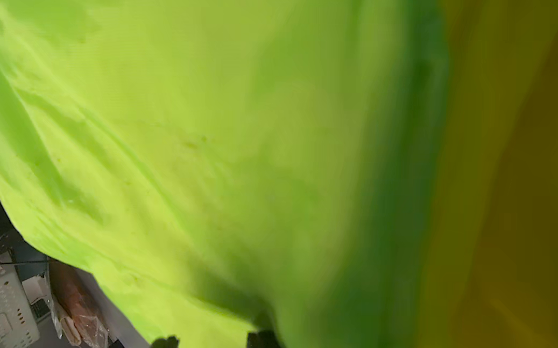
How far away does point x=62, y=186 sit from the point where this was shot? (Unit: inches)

Roughly 4.1in.

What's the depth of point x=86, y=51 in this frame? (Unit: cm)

6.9cm or so.

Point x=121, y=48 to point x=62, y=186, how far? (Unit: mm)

About 60mm, straight-line.

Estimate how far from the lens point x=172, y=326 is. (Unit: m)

Around 0.114m.

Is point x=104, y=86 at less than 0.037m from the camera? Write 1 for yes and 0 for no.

0

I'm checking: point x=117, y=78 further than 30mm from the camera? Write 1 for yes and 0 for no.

1

